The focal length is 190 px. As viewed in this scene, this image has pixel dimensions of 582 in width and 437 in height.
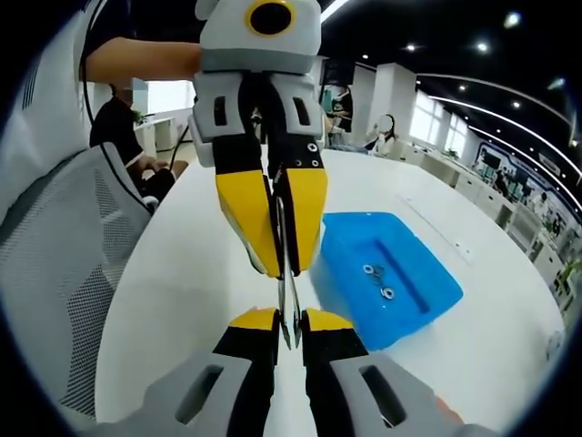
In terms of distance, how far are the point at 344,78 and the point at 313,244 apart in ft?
6.750

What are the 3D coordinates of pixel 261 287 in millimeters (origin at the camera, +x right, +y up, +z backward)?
(-34, -70, -200)

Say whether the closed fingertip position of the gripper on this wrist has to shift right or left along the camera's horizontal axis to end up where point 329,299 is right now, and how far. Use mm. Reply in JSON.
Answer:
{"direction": "right", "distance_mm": 36}

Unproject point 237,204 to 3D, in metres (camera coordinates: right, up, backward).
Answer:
(-0.022, 0.008, -0.075)

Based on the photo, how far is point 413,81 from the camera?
9.178 feet

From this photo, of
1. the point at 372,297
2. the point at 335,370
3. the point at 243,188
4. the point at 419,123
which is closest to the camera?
the point at 335,370

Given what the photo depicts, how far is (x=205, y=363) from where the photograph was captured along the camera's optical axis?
49 mm

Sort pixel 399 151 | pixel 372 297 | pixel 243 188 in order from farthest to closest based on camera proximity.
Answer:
pixel 399 151
pixel 372 297
pixel 243 188

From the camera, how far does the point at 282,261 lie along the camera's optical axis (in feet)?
0.266

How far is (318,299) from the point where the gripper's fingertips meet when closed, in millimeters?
76

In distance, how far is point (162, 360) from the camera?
0.106 m

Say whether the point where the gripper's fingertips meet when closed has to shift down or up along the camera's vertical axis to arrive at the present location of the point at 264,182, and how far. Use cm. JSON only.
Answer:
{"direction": "up", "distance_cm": 7.9}

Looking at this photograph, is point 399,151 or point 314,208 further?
point 399,151

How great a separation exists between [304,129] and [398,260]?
23.4 centimetres

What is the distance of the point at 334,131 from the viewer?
2175 millimetres

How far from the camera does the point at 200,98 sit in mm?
84

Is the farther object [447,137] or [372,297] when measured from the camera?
[447,137]

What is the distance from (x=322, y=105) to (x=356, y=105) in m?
2.886

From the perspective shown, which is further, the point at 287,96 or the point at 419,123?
the point at 419,123

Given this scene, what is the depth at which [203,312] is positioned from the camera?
0.161 metres

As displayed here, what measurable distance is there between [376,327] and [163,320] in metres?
0.199

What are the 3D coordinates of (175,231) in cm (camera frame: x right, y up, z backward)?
(-17.7, -1.3, -25.2)

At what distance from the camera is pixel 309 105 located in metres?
0.104

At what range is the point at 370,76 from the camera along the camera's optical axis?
11.122 feet

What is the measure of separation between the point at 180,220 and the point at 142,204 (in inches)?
3.28

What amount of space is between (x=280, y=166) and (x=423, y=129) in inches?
229.62

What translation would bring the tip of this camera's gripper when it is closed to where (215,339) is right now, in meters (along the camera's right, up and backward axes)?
(-0.073, -0.042, -0.015)
